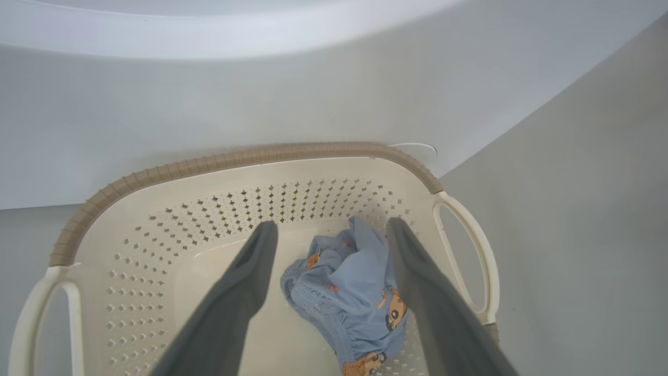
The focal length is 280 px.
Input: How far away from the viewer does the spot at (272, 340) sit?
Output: 0.296 m.
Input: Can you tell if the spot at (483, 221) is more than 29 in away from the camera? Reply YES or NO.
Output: NO.
